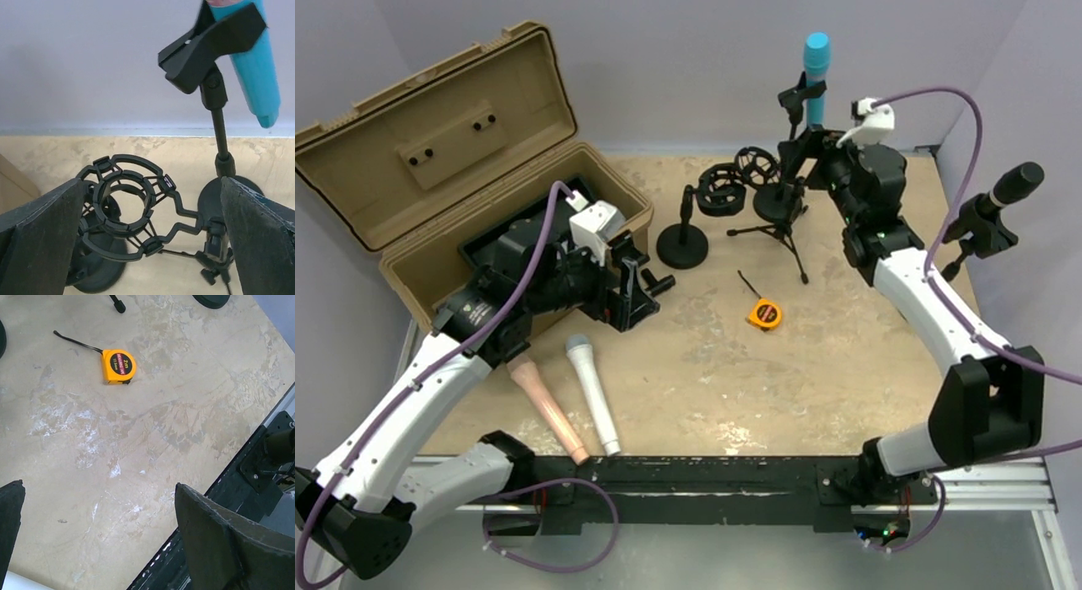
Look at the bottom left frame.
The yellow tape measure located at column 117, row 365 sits 32.8 cm from the gripper's fingertips.
